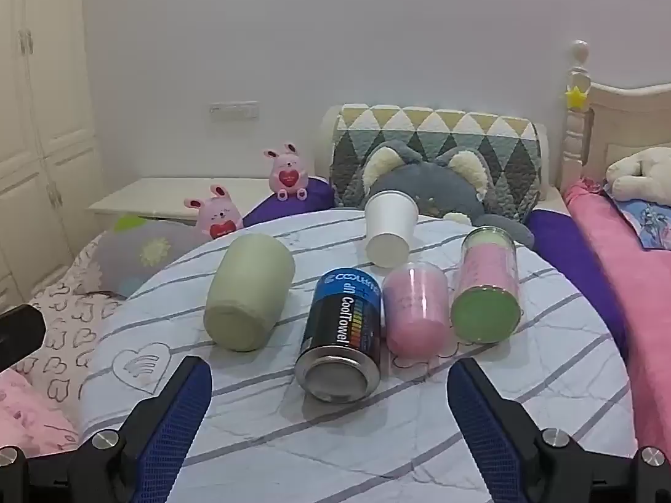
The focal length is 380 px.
(1) If the picture were rotated 90 degrees to the right, would the green cup located at (x=253, y=278) sit below or above the white paper cup located at (x=390, y=211)?
Solution: above
(2) If the green cup located at (x=253, y=278) is tapped gently on its right side as the camera sees it, so it shifts a bit, are the white paper cup located at (x=390, y=211) and the green cup located at (x=253, y=278) further apart or closer together afterwards?
Solution: further apart
